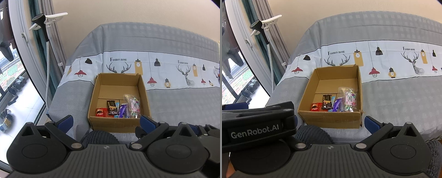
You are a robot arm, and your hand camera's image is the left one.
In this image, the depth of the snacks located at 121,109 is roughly 552 millimeters.
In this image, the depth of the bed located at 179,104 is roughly 586 millimeters.
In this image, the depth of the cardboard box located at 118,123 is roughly 453 millimeters.
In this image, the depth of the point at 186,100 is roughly 599 millimeters.
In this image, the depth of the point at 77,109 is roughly 456 millimeters.
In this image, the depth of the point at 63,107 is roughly 443 millimeters.
